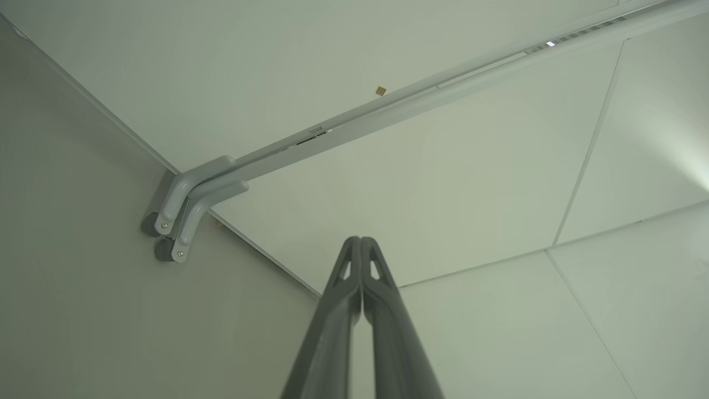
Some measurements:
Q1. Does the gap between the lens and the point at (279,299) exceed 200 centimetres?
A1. No.

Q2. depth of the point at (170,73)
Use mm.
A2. Approx. 597 millimetres.

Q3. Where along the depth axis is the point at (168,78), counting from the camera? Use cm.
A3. Approx. 60.3 centimetres.

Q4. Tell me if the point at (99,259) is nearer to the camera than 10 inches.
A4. No.

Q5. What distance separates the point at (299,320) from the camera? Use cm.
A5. Approx. 107.3 centimetres.

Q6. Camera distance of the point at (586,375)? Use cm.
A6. Approx. 77.5 centimetres.

